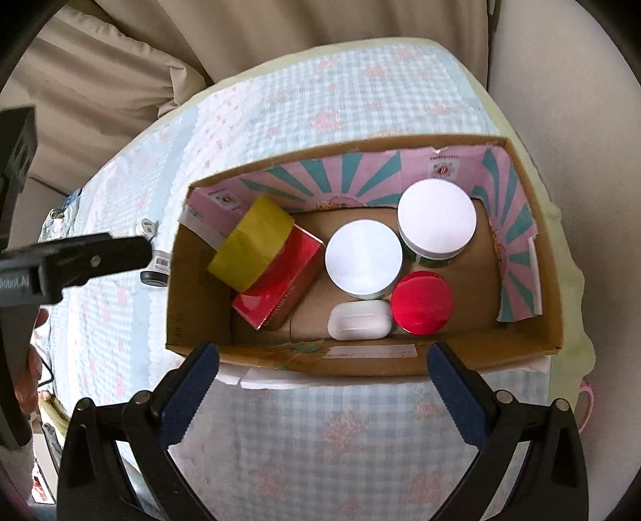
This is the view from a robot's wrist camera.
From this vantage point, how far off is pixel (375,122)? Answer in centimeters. 29 centimeters
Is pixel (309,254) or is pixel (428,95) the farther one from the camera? Pixel (428,95)
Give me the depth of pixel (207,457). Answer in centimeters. 24 centimeters
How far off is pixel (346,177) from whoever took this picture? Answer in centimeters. 21 centimeters
